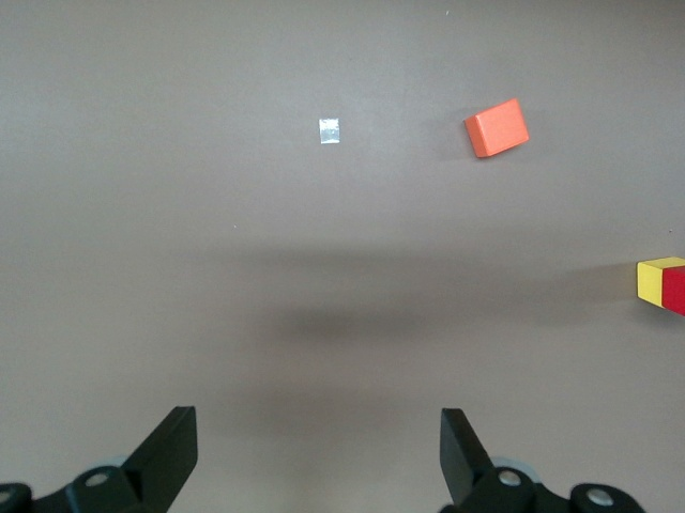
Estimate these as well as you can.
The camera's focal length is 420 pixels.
> Estimate how far the orange-red cube located at x=497, y=127 lies from the surface at x=377, y=26 in the physical scene. (Unit: centimeters)
18.7 cm
> What's the distance from my viewpoint to the orange-red cube located at x=497, y=127 in centimeters?
46.8 cm
> Guess how far the surface at x=563, y=263 is from the lens. (Unit: centimeters)
54.3 cm
